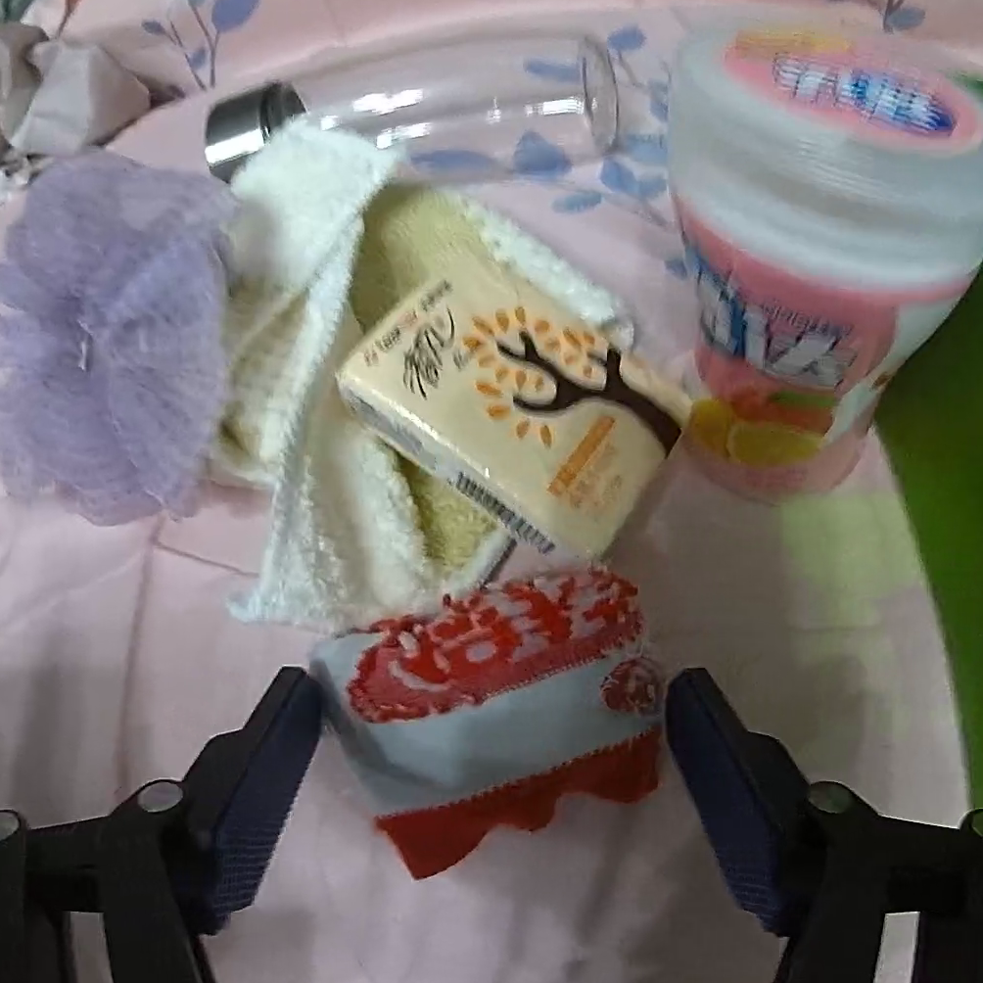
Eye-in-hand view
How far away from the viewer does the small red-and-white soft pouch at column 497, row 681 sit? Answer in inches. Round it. Close to 4 in.
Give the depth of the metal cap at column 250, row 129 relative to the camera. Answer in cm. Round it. About 19 cm from the camera.
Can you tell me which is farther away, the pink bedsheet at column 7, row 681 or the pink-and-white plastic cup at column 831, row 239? The pink bedsheet lies farther out.
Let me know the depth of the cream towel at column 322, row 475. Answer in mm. It's about 132 mm away.
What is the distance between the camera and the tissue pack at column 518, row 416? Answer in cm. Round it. Roughly 13 cm from the viewpoint.
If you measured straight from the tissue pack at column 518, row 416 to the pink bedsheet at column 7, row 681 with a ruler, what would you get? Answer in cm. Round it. Around 20 cm.
